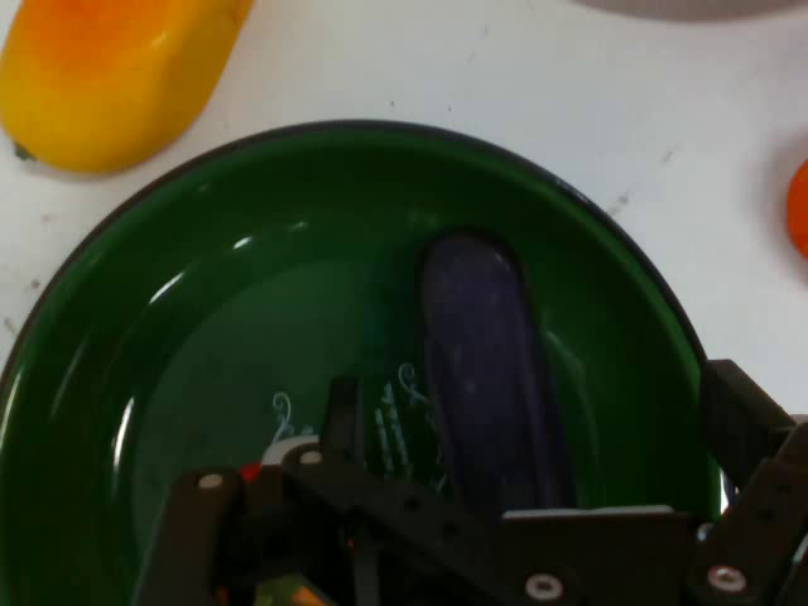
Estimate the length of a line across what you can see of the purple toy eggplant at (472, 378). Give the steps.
Physical size ≈ 3.4 cm
Endpoints: (428, 388), (545, 362)
Size in the image = sqrt((545 - 428)^2 + (388 - 362)^2) = 120 px
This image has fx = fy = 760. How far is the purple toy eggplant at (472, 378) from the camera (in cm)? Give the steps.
Depth = focal length * physical size / size in the image = 760 * 3.4 / 120 = 21.5 cm
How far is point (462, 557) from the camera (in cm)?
10.0
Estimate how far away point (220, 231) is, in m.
0.259
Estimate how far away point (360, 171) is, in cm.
25.4
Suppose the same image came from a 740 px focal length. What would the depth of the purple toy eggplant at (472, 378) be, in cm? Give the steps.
Depth = focal length * physical size / size in the image = 740 * 3.4 / 120 = 21.0 cm
